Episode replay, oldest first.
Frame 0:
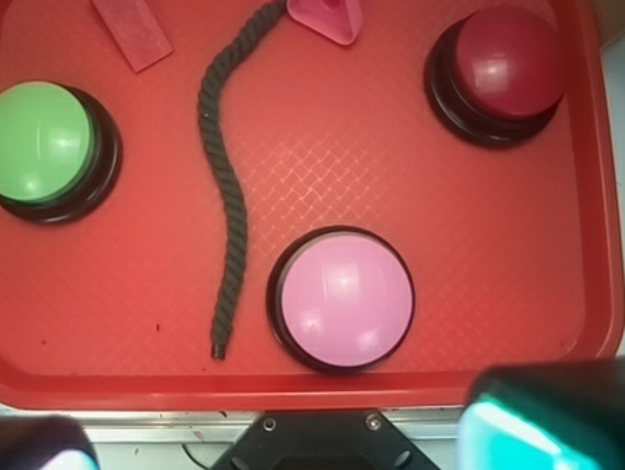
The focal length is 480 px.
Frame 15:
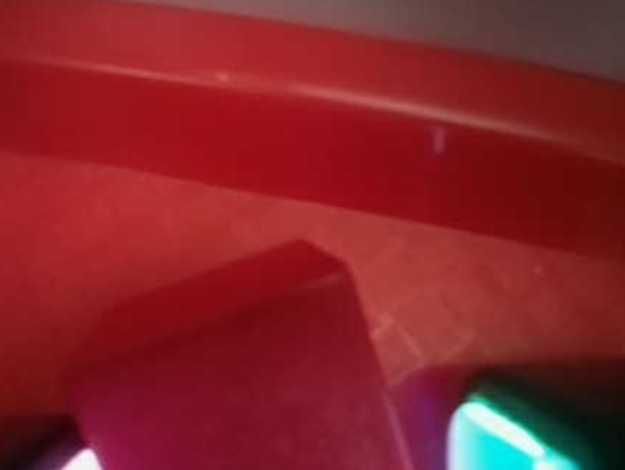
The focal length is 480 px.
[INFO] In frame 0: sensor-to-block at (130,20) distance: 30.7cm
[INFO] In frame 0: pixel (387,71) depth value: 32.1cm
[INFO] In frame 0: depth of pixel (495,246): 31.0cm
